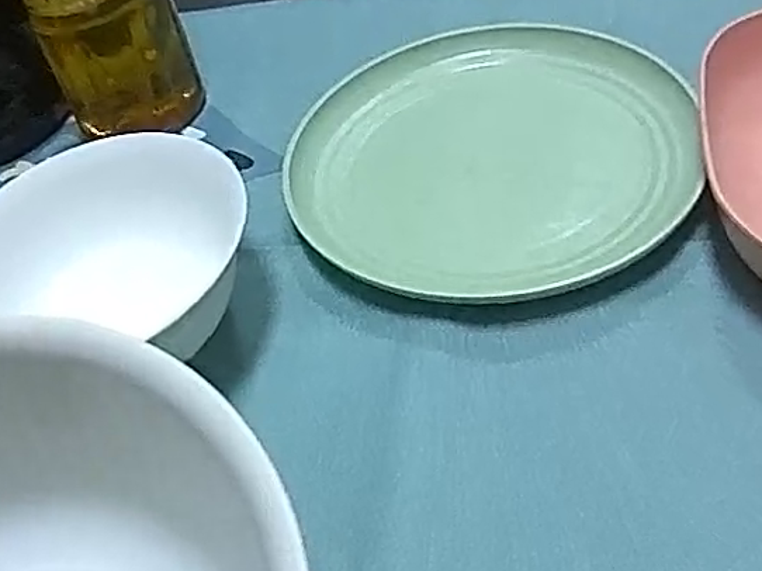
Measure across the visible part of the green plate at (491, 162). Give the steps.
Actual span ≈ 14.1 cm
Opposite edges: (282, 189), (698, 142)
Span in pixels = √((698 − 282)² + (189 − 142)²) = 419 px
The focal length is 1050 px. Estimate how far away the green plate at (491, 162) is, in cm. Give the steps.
Distance from the camera = focal length × actual span / span in pixels = 1050 × 14.1 / 419 = 35.3 cm
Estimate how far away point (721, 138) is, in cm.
30.5
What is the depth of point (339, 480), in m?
0.282
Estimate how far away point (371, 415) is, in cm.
29.4
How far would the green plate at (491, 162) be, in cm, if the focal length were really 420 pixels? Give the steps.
Distance from the camera = focal length × actual span / span in pixels = 420 × 14.1 / 419 = 14.1 cm
